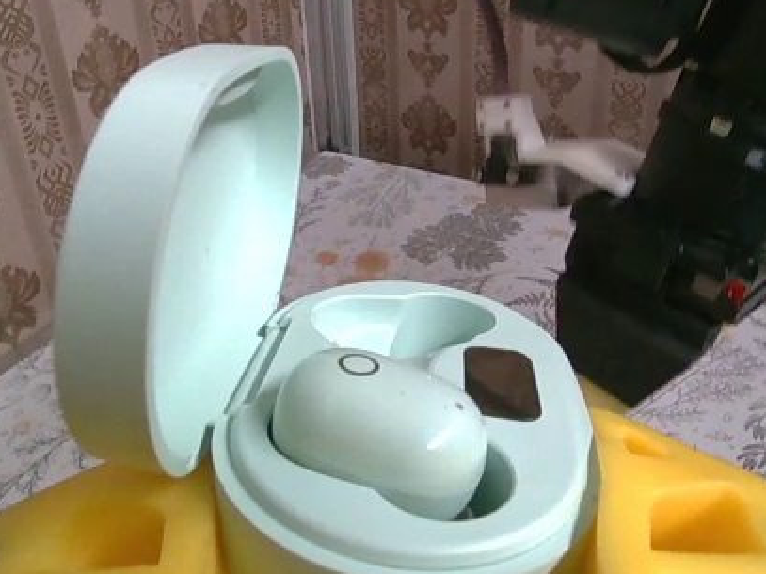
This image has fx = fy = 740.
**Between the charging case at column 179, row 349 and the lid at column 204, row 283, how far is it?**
1.1 centimeters

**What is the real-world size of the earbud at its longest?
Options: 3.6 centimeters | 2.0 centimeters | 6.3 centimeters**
2.0 centimeters

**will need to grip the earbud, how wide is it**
1.2 centimeters

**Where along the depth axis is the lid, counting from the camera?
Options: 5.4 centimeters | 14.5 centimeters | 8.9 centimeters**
8.9 centimeters

